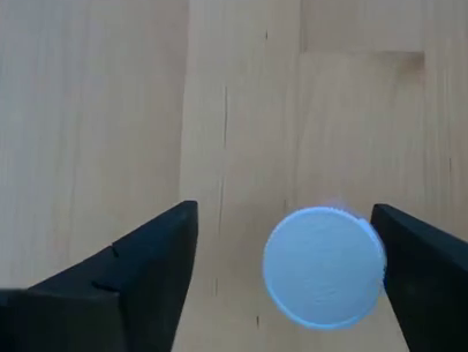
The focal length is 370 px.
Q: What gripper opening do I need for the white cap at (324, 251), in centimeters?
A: 2.6 cm.
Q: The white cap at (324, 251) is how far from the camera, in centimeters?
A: 8.2 cm.
